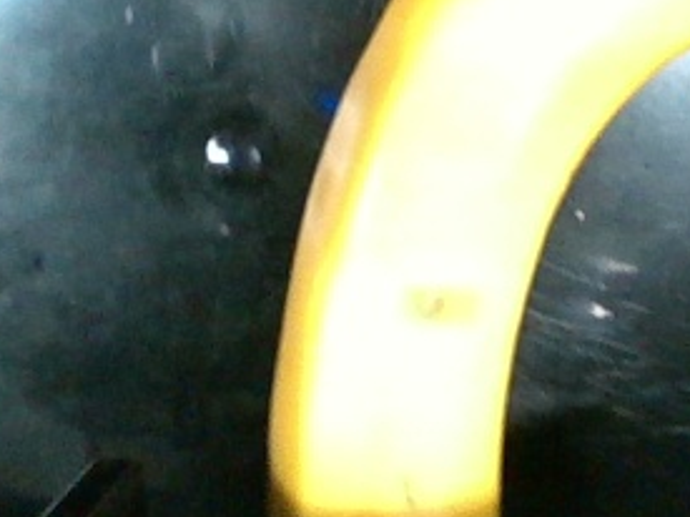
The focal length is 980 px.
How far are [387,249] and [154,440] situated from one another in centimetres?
6.9

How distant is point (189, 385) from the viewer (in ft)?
0.593

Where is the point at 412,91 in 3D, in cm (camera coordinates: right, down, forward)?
(0.9, -2.3, 13.4)

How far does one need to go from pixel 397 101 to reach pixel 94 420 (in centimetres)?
8.5

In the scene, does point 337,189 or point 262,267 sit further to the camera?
point 262,267

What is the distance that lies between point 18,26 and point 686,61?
0.380ft

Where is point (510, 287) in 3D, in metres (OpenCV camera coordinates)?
(0.024, 0.004, 0.140)

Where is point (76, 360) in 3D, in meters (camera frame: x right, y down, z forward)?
(-0.046, 0.017, 0.180)

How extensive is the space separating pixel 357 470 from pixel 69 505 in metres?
0.041

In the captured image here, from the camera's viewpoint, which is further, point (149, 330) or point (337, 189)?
point (149, 330)

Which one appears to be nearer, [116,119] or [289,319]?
[289,319]

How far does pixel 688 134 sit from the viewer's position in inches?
6.68

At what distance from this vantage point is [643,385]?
0.179m

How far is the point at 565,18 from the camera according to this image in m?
0.132

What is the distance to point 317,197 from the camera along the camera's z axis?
0.480 feet

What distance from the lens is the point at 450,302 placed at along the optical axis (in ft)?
0.451

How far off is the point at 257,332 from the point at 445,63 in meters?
0.067

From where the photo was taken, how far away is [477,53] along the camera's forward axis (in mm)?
132

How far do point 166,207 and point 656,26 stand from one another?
89 millimetres

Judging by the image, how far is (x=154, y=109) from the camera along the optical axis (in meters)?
0.172

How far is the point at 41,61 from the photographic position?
0.171 metres
